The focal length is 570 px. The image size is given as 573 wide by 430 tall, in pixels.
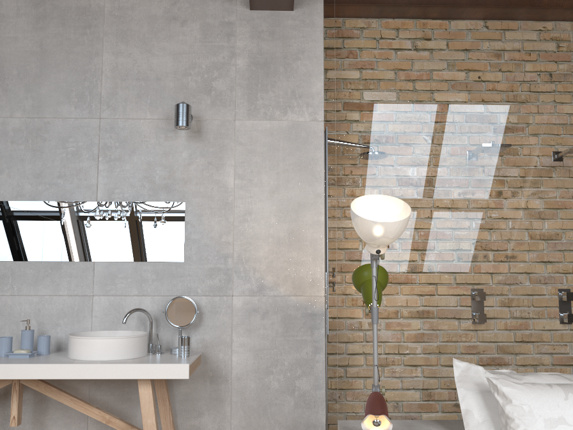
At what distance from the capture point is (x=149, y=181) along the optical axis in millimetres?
3613

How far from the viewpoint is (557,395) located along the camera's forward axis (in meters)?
2.38

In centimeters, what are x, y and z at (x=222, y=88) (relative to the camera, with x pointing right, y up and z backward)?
(-41, 82, -370)

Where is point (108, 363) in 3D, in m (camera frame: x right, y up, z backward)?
(-0.92, -0.77, -2.93)

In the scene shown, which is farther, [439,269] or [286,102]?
[286,102]

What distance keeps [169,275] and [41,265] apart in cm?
80

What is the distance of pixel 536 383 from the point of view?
245 centimetres

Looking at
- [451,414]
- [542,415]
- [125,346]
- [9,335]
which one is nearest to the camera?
[542,415]

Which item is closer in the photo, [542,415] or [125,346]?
[542,415]

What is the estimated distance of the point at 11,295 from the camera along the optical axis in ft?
11.5

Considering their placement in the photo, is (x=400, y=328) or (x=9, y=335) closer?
(x=400, y=328)

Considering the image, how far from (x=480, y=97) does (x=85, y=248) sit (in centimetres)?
250

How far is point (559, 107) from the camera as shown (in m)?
3.09

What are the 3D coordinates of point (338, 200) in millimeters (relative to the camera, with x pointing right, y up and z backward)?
(275, 76, -2992)

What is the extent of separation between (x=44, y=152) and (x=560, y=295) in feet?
10.3

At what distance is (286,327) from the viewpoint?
3527mm

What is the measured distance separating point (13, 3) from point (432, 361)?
11.2ft

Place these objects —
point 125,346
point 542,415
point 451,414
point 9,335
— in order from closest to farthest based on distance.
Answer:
point 542,415 < point 451,414 < point 125,346 < point 9,335

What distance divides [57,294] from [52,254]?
248 mm

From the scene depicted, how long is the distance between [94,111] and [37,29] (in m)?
0.67

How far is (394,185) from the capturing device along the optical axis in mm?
3010

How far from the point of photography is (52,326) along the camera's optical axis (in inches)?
137

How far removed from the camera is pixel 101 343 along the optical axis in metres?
3.03
